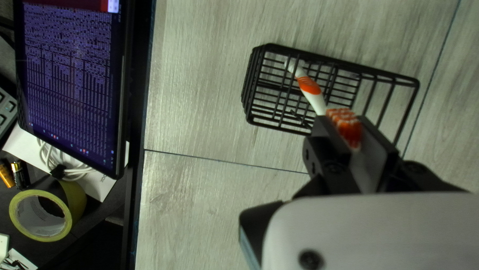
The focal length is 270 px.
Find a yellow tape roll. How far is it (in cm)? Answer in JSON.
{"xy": [44, 224], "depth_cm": 46.6}
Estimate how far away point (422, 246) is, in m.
0.07
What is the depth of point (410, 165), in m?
0.12
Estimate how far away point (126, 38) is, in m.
0.27
